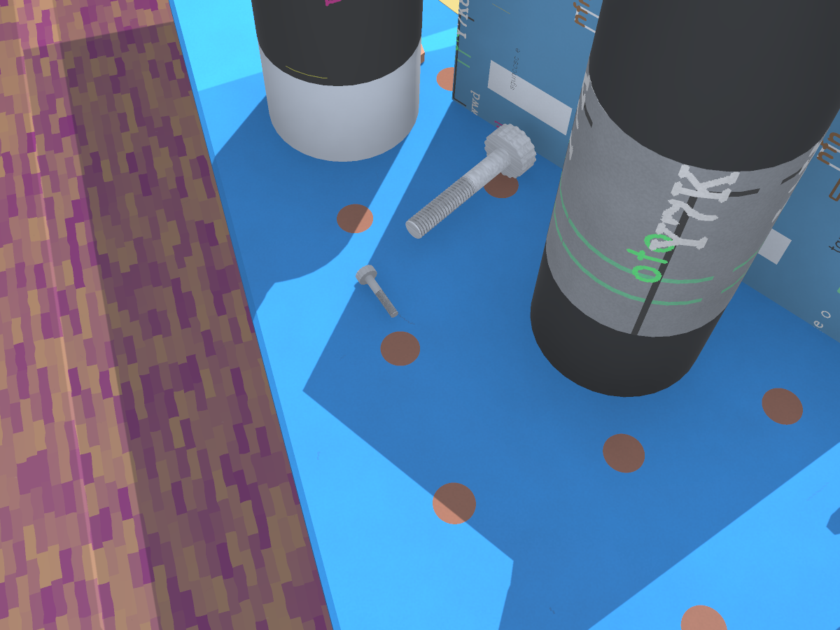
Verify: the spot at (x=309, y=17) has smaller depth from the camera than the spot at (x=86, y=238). Yes
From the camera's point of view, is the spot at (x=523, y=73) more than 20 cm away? Yes
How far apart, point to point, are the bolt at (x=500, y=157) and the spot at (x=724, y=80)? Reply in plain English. Around 15.8 cm, point to point.
